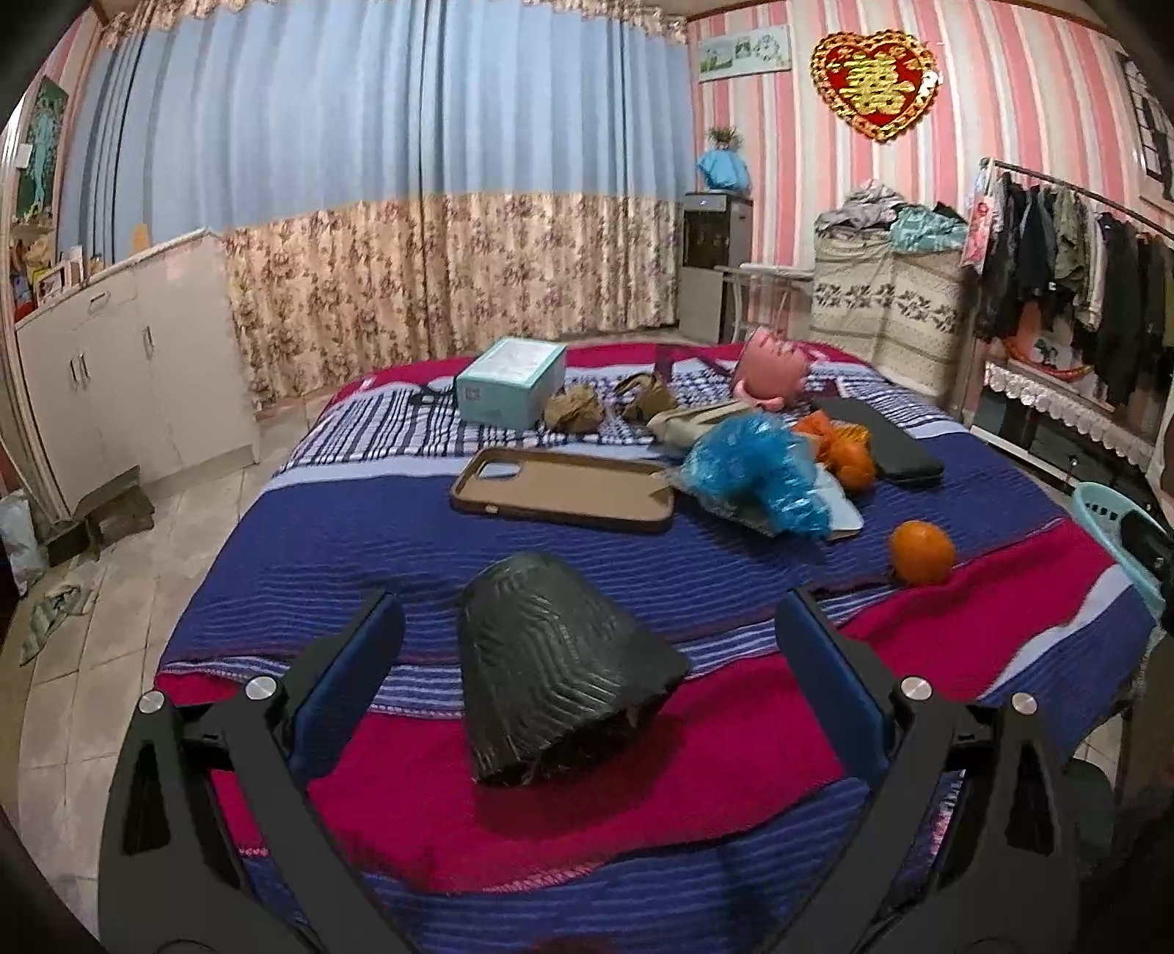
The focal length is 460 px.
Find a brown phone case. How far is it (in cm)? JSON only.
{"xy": [556, 488], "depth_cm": 32.3}
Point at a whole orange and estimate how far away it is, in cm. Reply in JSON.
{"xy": [923, 555], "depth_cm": 20.5}
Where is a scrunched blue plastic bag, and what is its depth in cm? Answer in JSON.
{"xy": [752, 459], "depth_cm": 25.5}
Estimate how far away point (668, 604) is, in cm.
22.7
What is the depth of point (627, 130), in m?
2.341
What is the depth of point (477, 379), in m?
0.392
